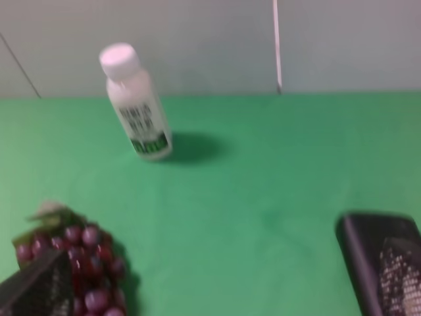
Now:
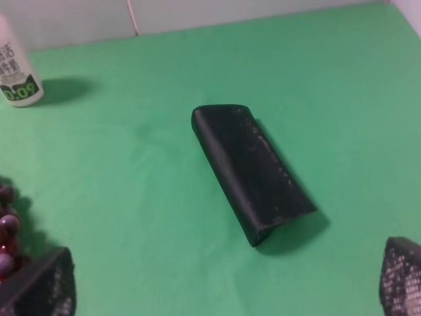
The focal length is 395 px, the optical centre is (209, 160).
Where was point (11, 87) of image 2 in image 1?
[142, 142]
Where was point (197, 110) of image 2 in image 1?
[347, 218]
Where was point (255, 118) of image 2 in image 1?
[419, 232]
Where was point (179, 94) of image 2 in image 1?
[320, 177]
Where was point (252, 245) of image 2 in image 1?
out of view
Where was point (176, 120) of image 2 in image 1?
[313, 213]
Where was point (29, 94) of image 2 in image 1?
[158, 150]
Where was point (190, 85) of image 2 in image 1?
[335, 166]
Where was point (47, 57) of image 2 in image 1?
[181, 104]
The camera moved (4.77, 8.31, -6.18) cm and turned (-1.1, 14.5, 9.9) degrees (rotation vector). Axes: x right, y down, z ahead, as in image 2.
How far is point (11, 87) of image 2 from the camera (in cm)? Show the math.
In image 1: (142, 142)
Lens distortion: small
Without the rotation = (142, 142) rotated by (1.1, -14.5, -9.9) degrees = (29, 155)
Disparity in y = 155 - 87 = 68 px
Pixels from centre = 155 - 160 = -5 px
Depth = (focal length * move down - pixels from centre * move ahead) / disparity = (395 * 8.31 - (-5) * (-6.18)) / 68 = (3282.45 - 30.9) / 68 = 3251.55 / 68 = 47.8 cm
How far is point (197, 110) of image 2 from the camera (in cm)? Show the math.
In image 1: (347, 218)
Lens distortion: small
Without the rotation = (347, 218) rotated by (1.1, -14.5, -9.9) degrees = (249, 192)
Disparity in y = 192 - 110 = 82 px
Pixels from centre = 192 - 160 = 32 px
Depth = (focal length * move down - pixels from centre * move ahead) / disparity = (395 * 8.31 - 32 * (-6.18)) / 82 = (3282.45 - (-197.76)) / 82 = 3480.21 / 82 = 42.4 cm
